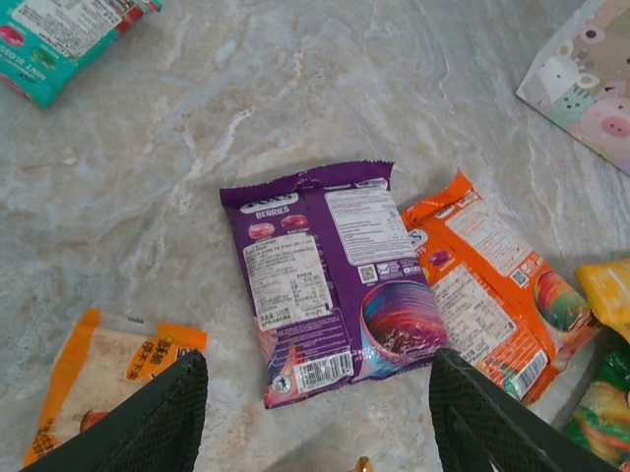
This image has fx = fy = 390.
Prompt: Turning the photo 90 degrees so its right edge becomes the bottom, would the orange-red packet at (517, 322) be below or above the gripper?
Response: below

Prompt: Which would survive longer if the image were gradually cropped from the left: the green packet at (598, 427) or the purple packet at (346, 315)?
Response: the green packet

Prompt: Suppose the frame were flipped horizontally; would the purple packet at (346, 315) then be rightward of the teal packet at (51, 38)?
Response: no

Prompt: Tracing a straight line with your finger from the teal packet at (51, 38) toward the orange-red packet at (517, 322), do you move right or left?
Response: right

